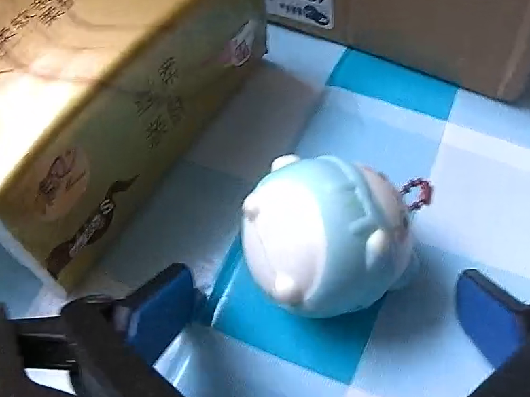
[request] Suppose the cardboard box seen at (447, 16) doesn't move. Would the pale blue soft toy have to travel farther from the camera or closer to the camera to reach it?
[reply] Farther
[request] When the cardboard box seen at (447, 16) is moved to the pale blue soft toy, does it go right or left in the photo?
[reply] Left
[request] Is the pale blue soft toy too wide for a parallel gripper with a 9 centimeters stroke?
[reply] No
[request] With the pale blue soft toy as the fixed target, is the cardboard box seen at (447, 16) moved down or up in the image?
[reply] Down
